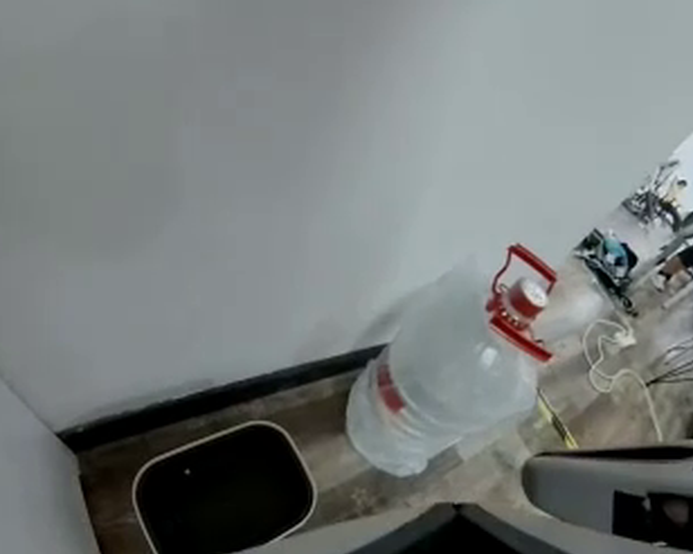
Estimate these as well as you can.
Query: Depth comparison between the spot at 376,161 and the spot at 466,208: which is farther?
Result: The spot at 466,208.
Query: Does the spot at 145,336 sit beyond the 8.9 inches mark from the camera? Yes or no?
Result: Yes.
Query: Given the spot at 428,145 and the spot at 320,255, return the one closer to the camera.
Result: The spot at 428,145.
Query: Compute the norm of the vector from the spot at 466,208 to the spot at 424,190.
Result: 4.0 inches.
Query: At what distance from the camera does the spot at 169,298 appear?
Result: 16.1 inches.
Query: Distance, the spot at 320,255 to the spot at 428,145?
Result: 7.7 inches.
